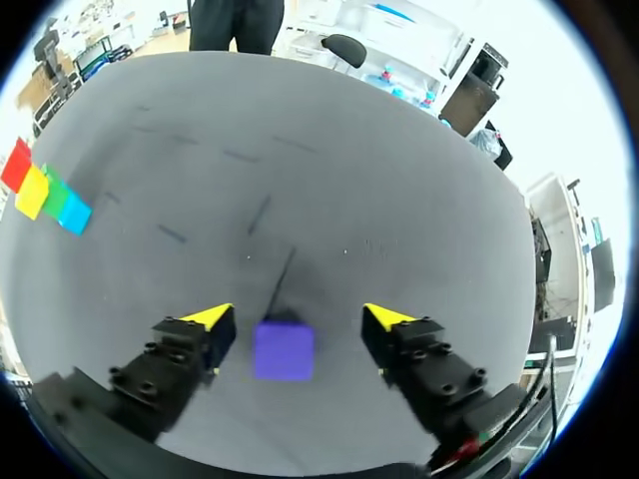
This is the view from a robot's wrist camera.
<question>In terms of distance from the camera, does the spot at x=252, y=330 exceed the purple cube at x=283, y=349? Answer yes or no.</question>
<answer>yes</answer>
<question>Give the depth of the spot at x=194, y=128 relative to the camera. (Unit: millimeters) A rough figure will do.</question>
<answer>roughly 174 mm</answer>
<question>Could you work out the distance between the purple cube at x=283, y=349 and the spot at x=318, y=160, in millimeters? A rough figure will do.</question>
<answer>roughly 148 mm</answer>
